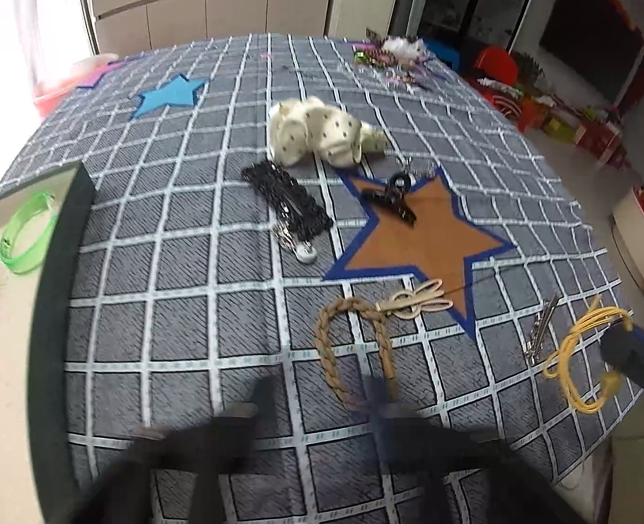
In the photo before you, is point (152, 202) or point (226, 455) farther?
point (152, 202)

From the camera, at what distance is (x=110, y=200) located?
0.189 meters

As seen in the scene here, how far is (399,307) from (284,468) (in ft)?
0.361

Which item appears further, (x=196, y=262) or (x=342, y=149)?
(x=342, y=149)

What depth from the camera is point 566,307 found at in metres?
0.188

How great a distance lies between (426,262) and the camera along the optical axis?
0.191 metres

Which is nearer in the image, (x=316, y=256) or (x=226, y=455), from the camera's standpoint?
(x=226, y=455)

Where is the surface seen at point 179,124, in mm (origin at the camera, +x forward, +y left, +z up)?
(251, 144, 142)

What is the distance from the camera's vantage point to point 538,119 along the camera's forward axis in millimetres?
1775

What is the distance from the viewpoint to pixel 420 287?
0.586 feet

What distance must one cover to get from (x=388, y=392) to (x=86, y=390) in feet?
0.556

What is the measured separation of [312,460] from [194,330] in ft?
0.302

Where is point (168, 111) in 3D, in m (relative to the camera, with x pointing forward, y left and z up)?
(0.266, 0.171, 0.171)

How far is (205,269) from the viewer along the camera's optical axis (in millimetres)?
167

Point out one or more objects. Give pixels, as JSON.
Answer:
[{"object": "green bracelet", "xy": [30, 238]}, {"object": "tray", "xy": [55, 333]}]

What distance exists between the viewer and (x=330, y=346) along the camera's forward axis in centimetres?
15.1

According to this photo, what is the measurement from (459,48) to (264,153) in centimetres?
195.2

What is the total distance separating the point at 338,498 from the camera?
0.355 ft
